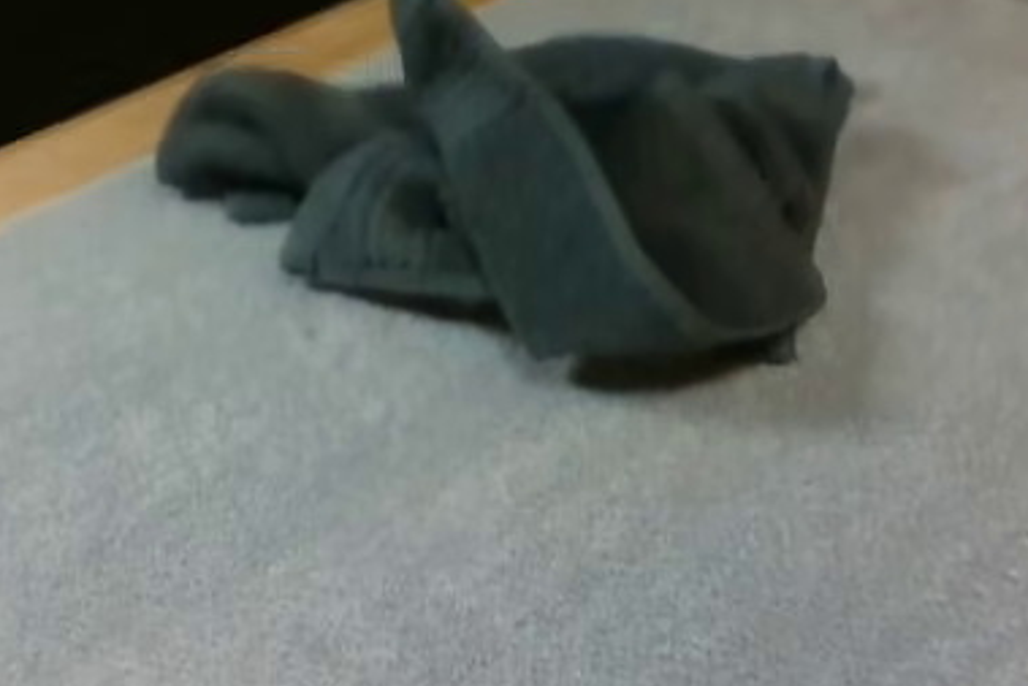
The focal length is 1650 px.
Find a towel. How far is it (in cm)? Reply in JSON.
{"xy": [473, 188], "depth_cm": 52.6}
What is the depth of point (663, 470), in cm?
51.7
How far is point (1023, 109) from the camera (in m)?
0.67
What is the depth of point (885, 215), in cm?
62.0
